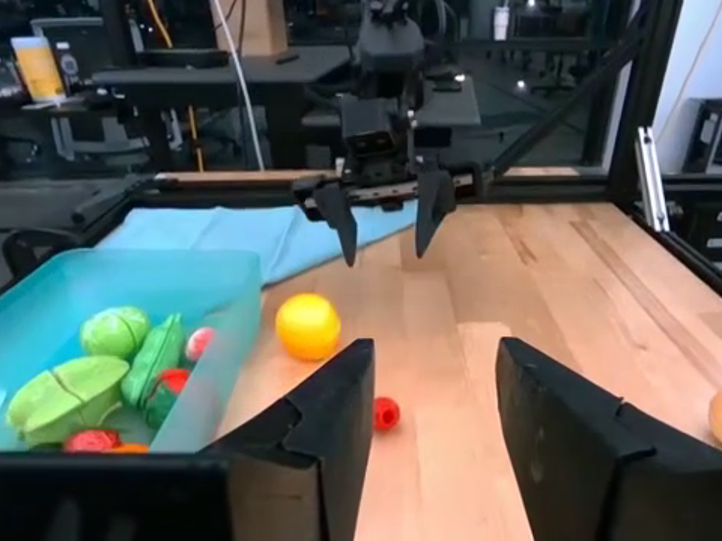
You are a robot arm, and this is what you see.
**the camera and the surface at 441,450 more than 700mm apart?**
No

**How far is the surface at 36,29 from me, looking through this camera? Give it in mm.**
It's roughly 2075mm from the lens.

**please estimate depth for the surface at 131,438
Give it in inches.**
Estimated at 13.3in.

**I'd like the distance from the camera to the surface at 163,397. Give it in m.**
Around 0.329m.

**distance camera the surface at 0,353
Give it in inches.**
That's 15.5in.

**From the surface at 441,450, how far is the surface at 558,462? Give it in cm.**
approx 27.0cm

